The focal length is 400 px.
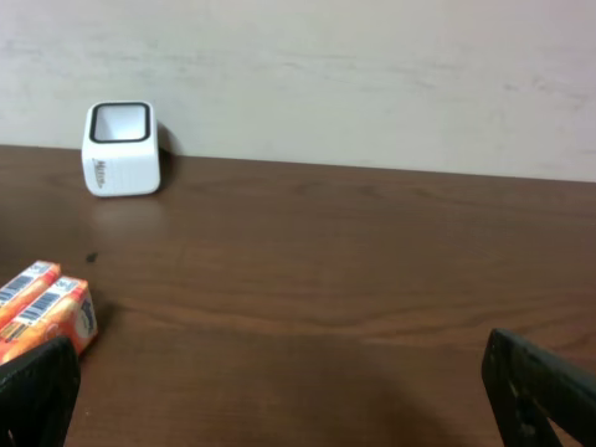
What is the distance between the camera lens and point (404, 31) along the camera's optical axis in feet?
1.726

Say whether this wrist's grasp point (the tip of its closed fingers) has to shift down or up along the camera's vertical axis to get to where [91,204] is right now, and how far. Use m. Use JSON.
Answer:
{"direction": "up", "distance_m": 0.058}

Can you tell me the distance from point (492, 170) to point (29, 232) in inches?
24.63

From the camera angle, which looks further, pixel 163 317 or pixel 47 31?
pixel 47 31

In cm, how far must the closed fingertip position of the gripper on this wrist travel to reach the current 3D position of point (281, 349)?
21.9

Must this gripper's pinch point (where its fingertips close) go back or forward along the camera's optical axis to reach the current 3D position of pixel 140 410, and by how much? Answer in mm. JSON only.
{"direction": "forward", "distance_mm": 157}

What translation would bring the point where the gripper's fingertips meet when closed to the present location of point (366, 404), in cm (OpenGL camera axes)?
(5.2, -8.6, -17.7)

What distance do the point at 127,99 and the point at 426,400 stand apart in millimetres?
533

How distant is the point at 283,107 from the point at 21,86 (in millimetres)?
382

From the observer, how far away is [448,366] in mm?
305

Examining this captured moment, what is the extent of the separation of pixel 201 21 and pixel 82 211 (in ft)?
0.939

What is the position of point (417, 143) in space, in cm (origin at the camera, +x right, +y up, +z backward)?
(17.5, 11.8, -60.4)

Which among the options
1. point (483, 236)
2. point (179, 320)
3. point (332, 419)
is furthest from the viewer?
point (483, 236)

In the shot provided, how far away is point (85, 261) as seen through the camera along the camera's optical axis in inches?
14.74

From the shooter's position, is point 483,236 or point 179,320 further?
point 483,236

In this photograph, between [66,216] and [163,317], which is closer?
[163,317]

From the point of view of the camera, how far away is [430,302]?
366 mm

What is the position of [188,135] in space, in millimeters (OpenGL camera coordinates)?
(-166, 131, -595)

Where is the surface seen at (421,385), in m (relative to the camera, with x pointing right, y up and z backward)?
(0.086, -0.114, -0.289)

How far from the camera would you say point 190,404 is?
25.9 centimetres

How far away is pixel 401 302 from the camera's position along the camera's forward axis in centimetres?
36.4

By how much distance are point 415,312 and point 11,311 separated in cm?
30.5

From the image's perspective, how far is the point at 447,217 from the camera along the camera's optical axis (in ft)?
1.648

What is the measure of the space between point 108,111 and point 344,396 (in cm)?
44.4

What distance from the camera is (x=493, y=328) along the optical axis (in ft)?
1.130

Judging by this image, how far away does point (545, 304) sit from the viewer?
376 millimetres

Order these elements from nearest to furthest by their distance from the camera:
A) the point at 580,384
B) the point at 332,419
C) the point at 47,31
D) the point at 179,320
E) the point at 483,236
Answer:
the point at 580,384
the point at 332,419
the point at 179,320
the point at 483,236
the point at 47,31
